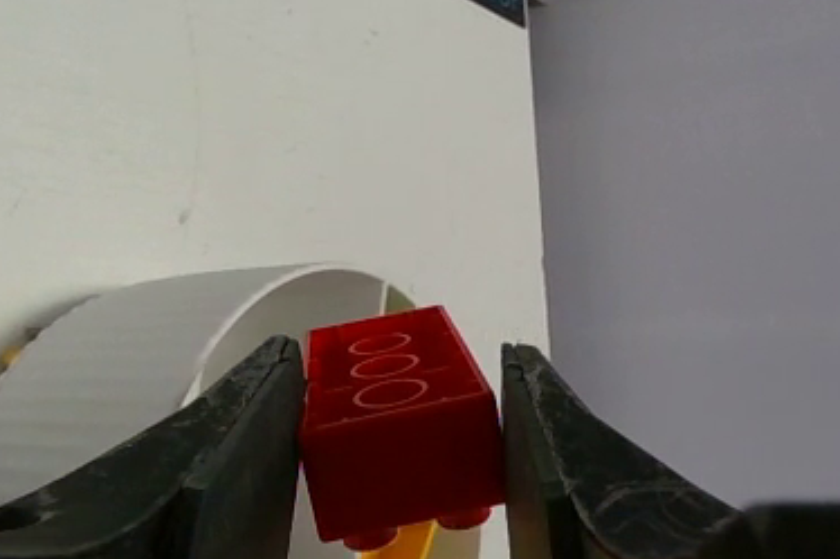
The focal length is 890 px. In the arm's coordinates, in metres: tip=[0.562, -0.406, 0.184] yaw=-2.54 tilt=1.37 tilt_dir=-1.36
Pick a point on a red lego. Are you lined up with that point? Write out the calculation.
Red lego: at (398, 436)
Spot straight below the gripper: (403, 363)
Gap right in the picture ≈ -0.015 m
Gap up in the picture ≈ -0.014 m
Picture right, in the arm's axes = (cos(yaw), sin(yaw)) = (cos(-2.54), sin(-2.54)) = (-0.824, -0.566)
Picture up, in the arm's axes = (-sin(yaw), cos(yaw)) = (0.566, -0.824)
Move = gap right · picture right + gap up · picture up = -0.015 · (-0.824, -0.566) + (-0.014) · (0.566, -0.824) = (0.004, 0.020) m
Target = tip + move = (0.562, -0.406) + (0.004, 0.020) = (0.566, -0.386) m
Length of the move = √(0.004² + 0.020²) = 0.02040 m
Lined up (within 0.02 m)? 0.02040 ≥ 0.02, so no
